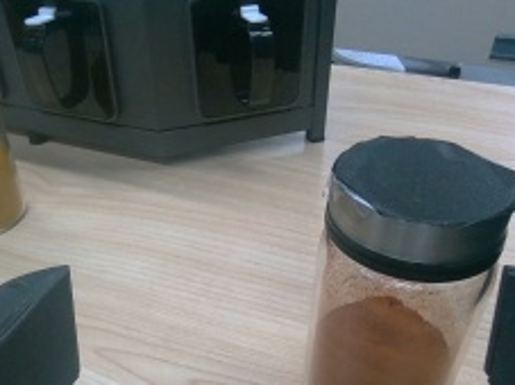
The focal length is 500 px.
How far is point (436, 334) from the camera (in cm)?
17.2
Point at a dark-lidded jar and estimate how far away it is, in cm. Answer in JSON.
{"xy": [423, 200], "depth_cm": 15.4}
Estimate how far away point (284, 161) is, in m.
0.43
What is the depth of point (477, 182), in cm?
16.2
